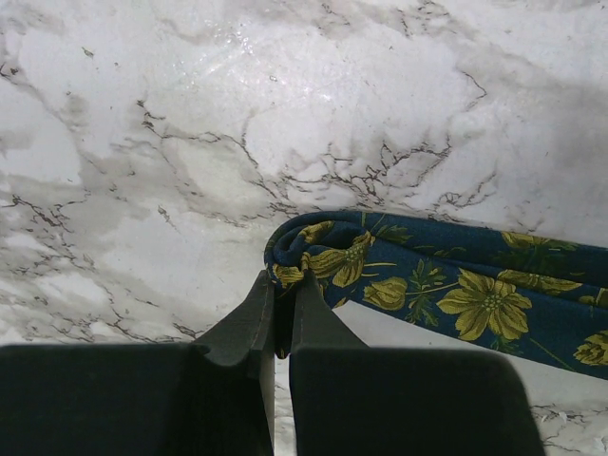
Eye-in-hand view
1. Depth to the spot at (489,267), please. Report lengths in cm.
17.4
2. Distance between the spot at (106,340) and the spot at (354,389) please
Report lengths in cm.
22.9
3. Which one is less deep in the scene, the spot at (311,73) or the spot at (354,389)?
spot at (354,389)
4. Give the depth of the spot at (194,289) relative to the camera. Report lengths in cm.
20.2
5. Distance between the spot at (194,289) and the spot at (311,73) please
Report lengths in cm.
12.5
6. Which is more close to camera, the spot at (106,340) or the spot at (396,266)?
spot at (396,266)
